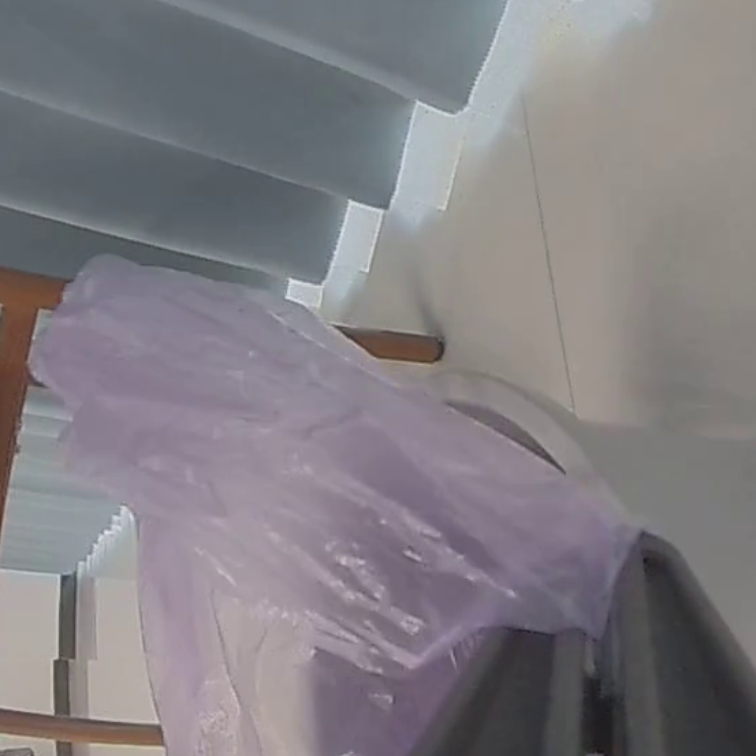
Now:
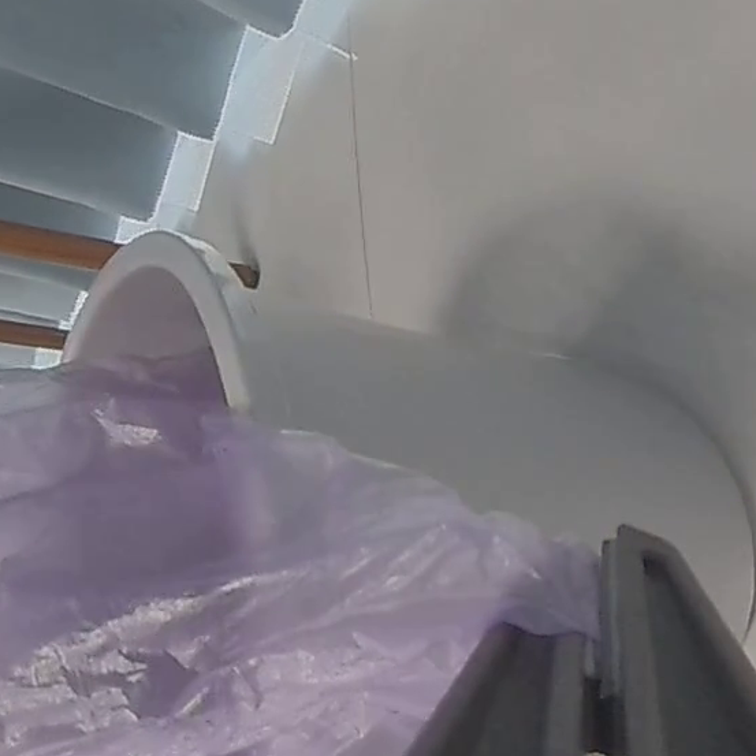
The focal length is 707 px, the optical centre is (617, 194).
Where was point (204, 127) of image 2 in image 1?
[378, 198]
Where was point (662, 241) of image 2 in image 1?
out of view
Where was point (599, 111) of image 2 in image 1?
out of view
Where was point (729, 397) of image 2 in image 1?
out of view
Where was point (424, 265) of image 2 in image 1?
[623, 342]
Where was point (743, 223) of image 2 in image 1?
out of view
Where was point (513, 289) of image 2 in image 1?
[718, 366]
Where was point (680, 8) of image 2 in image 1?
out of view
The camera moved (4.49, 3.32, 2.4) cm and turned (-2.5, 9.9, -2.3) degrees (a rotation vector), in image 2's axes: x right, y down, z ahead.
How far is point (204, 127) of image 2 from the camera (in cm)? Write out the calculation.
Same point in image 1: (378, 198)
Lens distortion: too large to triangulate
Estimated depth ~ 69.4 cm
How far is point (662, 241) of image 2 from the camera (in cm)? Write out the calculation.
Same point in image 1: out of view, so can't triangulate
Estimated depth ~ 36.2 cm
